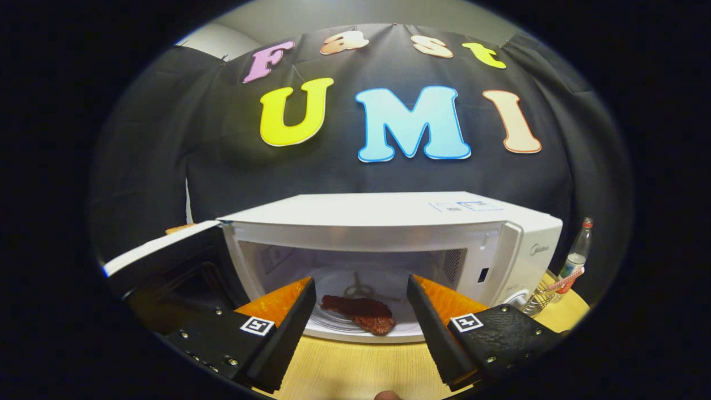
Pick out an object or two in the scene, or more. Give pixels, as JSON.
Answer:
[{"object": "wire utensil", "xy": [540, 299]}, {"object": "red cap", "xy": [588, 222]}, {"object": "glass turntable plate", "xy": [339, 321]}, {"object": "wooden table", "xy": [356, 370]}, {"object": "white microwave", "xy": [390, 214]}]

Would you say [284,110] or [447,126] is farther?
[284,110]

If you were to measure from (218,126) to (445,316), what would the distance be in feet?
3.115

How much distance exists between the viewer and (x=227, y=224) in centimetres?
16.7

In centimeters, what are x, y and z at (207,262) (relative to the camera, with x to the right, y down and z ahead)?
(-16.4, 7.7, 14.4)

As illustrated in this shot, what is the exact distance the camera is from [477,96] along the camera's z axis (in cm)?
43.3

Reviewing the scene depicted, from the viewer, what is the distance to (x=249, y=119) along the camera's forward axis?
58.6cm

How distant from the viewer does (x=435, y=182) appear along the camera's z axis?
1.672 feet

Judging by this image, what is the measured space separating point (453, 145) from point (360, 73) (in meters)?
0.447

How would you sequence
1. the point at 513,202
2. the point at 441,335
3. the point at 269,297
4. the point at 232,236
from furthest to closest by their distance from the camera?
the point at 513,202 > the point at 232,236 > the point at 269,297 > the point at 441,335

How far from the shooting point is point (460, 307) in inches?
3.27

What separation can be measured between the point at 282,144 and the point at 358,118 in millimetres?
276

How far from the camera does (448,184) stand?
49.7cm

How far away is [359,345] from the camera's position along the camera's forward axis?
0.193 meters

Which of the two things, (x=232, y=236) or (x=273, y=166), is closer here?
(x=232, y=236)

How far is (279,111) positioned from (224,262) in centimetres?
63.3

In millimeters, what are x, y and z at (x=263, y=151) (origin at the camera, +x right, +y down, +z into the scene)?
(-329, -203, 590)

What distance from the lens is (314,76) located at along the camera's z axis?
22.09 inches
